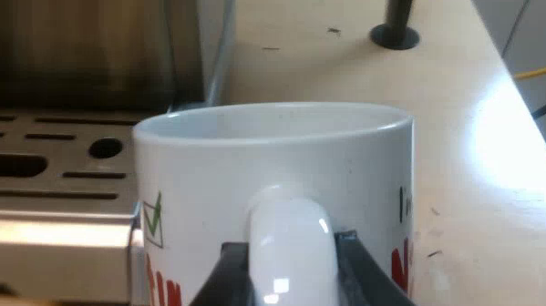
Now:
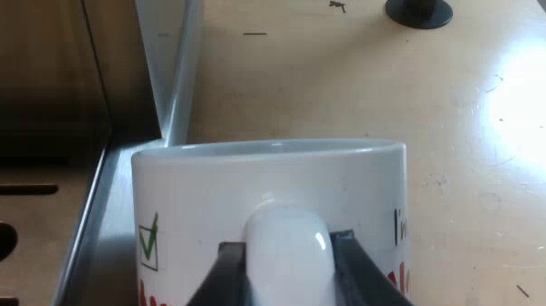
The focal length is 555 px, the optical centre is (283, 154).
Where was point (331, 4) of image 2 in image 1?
[329, 30]
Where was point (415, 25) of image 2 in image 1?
[390, 47]
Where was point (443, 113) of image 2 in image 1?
[402, 106]
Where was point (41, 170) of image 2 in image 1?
[135, 116]
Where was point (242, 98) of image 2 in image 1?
[260, 92]
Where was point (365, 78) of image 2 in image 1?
[349, 82]
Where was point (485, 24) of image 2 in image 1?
[444, 47]
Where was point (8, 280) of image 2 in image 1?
[121, 168]
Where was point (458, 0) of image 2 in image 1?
[425, 30]
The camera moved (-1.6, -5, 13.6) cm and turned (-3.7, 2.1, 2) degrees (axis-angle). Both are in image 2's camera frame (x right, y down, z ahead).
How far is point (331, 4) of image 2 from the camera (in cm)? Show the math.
In image 1: (329, 30)
Lens distortion: small
With the camera's turn undone = (329, 30) rotated by (3.7, -2.1, -2) degrees = (304, -9)
Parallax in x = 304 − 331 = -27 px
Pixels from centre = 304 − 283 = 21 px
Depth = (focal length × move right − pixels from centre × move ahead) ÷ parallax = (555 × (-1.6) − 21 × 13.6) ÷ (-27) = (-888 − 285.6) ÷ (-27) = -1173.6 ÷ (-27) = 43.5 cm
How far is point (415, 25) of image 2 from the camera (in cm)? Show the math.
In image 1: (390, 47)
Lens distortion: small
With the camera's turn undone = (390, 47) rotated by (3.7, -2.1, -2) degrees = (366, 7)
Parallax in x = 366 − 415 = -49 px
Pixels from centre = 366 − 283 = 83 px
Depth = (focal length × move right − pixels from centre × move ahead) ÷ parallax = (555 × (-1.6) − 83 × 13.6) ÷ (-49) = (-888 − 1128.8) ÷ (-49) = -2016.8 ÷ (-49) = 41.2 cm
